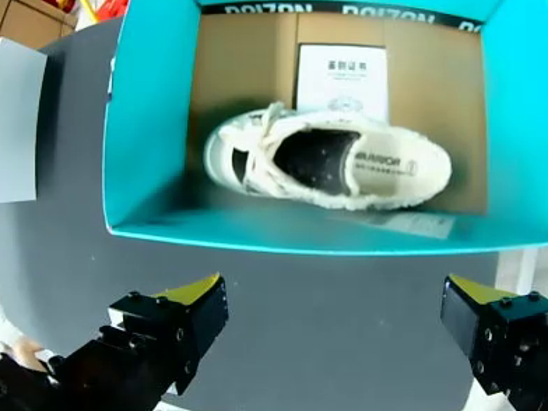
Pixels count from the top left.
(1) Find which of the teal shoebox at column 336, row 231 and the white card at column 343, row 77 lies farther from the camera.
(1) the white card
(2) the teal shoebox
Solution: (1) the white card
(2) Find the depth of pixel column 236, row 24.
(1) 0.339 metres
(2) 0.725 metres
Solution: (1) 0.339 metres
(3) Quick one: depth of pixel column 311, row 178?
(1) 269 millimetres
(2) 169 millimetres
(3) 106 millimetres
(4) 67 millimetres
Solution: (1) 269 millimetres
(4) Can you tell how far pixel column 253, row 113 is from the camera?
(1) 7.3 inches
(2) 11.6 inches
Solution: (2) 11.6 inches
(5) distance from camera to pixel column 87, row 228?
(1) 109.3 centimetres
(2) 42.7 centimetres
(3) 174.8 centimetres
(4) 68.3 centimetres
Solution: (2) 42.7 centimetres
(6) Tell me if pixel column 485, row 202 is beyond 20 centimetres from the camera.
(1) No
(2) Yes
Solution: (2) Yes
